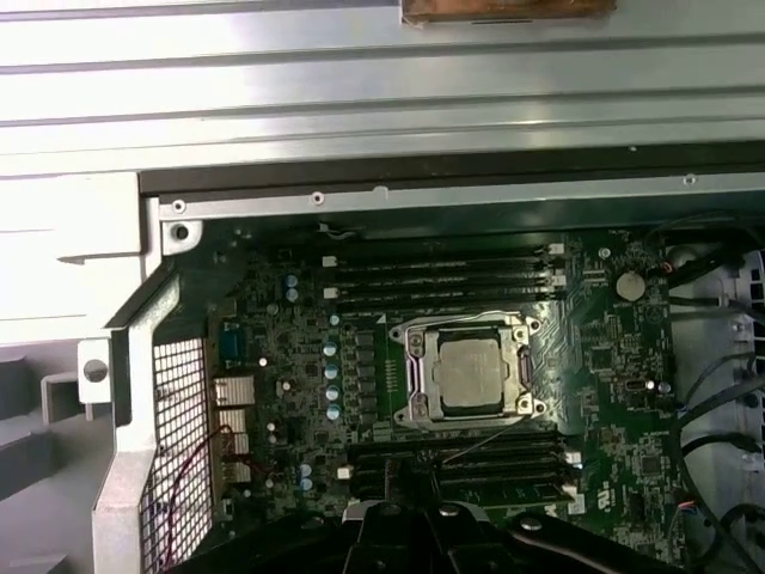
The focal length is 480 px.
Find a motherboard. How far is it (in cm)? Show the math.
Position in the image: (503, 361)
Edge pixels: (213, 407), (673, 395)
Apparent size = √((673 - 213)² + (407 - 395)²) = 460 px
Physical size ≈ 30.5 cm
Depth = focal length · physical size / apparent size = 480 · 30.5 / 460 = 31.8 cm
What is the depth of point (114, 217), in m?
0.167
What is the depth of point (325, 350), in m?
0.309
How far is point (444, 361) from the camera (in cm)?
31.2
